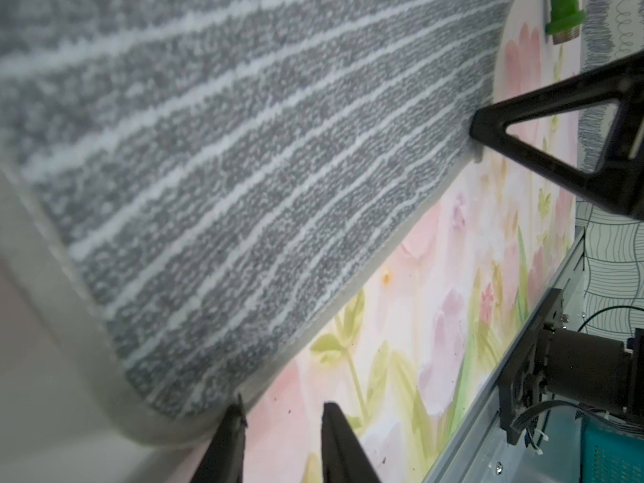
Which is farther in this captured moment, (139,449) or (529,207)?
(529,207)

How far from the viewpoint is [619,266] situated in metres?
0.56

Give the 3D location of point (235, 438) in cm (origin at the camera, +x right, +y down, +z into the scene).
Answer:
(-2.2, 4.6, 7.8)

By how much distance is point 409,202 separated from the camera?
16.8cm

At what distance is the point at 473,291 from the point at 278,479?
0.613 ft

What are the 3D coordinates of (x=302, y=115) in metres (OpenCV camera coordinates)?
(-0.006, -0.033, 0.090)

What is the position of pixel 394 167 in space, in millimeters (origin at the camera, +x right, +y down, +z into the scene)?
(31, -31, 147)

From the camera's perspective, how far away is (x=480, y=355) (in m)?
0.27

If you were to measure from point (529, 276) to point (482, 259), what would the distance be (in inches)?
5.45

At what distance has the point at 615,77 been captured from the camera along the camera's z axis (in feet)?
0.52

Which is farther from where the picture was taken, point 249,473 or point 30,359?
point 249,473

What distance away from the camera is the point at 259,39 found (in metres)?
0.07

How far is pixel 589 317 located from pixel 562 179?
0.56 meters

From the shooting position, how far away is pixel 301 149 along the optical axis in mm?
93

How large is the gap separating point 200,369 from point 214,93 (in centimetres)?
7.0

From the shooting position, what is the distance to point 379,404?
0.548ft

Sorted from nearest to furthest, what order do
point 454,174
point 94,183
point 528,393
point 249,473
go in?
point 94,183
point 249,473
point 454,174
point 528,393

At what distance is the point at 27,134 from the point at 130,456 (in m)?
0.08

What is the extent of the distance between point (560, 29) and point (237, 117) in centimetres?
38.1

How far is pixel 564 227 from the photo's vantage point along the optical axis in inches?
18.19

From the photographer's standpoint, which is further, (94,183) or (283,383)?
(283,383)

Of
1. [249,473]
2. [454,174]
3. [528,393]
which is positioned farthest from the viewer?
[528,393]

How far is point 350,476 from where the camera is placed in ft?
0.22
